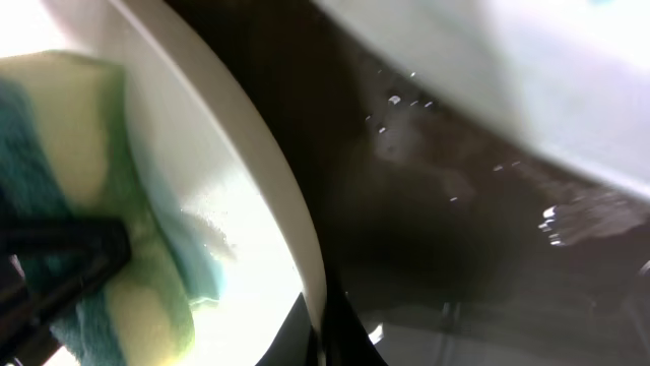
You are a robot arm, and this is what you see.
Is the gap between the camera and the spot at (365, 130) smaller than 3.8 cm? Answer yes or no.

No.

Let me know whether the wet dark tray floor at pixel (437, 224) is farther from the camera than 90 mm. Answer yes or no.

No.

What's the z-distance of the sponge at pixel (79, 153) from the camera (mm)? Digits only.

101

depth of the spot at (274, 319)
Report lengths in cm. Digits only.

11.7

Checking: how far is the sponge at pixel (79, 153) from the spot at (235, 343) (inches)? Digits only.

3.5

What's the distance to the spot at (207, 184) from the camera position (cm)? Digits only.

10.7

